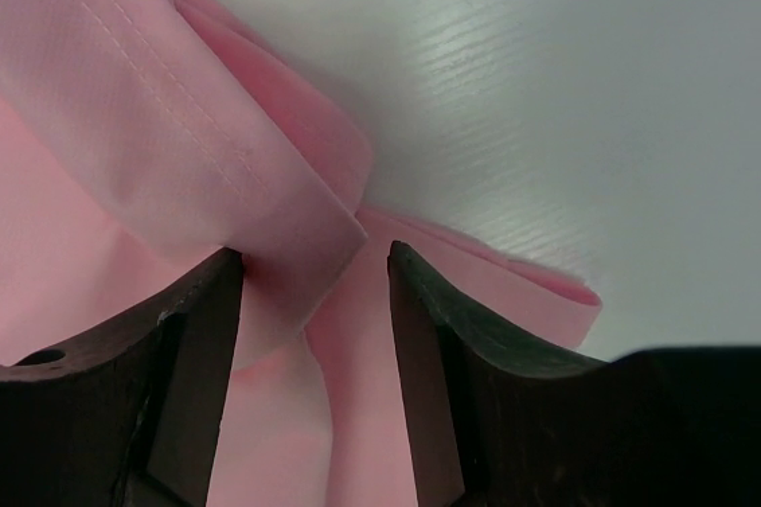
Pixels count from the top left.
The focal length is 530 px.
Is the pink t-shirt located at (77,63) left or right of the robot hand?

Left, no doubt.

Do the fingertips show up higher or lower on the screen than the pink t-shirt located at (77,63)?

The fingertips are lower in the camera image.

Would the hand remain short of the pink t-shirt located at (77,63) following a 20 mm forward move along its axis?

Yes

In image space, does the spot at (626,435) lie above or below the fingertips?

In the image, the spot at (626,435) is below the fingertips.

